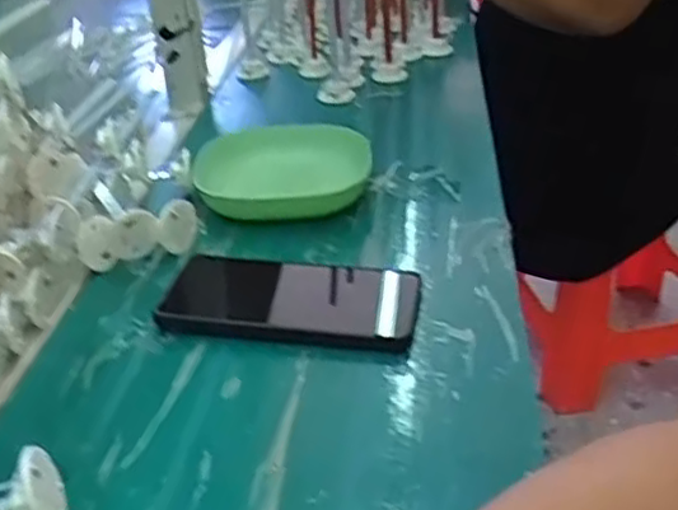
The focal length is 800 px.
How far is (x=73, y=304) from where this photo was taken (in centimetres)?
55.1

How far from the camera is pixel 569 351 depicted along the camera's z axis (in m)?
1.55

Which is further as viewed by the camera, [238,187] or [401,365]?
[238,187]

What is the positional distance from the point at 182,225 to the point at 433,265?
18.8 centimetres

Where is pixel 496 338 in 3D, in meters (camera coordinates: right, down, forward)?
(0.096, 0.051, 0.491)

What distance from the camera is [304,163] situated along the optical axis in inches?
28.00

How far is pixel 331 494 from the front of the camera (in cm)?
38.7

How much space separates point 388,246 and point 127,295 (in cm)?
19.5

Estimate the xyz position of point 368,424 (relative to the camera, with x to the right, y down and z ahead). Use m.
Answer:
(0.016, 0.090, 0.428)

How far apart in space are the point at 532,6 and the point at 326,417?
922 mm

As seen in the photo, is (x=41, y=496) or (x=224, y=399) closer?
(x=41, y=496)

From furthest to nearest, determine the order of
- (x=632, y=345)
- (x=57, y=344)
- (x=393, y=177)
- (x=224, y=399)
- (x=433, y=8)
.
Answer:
(x=632, y=345)
(x=433, y=8)
(x=393, y=177)
(x=57, y=344)
(x=224, y=399)

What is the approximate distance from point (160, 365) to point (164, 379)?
15 millimetres

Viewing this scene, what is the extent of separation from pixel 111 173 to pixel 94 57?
52.0 centimetres

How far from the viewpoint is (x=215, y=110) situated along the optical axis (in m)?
0.91

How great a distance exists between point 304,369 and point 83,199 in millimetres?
255

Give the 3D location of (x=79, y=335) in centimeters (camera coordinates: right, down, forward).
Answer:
(-17.1, 5.3, 52.3)

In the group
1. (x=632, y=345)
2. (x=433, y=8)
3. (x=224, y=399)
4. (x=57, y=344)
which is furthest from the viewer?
(x=632, y=345)

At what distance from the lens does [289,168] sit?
709 mm

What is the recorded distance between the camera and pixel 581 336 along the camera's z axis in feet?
5.01

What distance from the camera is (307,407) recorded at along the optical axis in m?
0.44

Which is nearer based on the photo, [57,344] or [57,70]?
[57,344]

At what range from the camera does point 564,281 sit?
146.2 centimetres
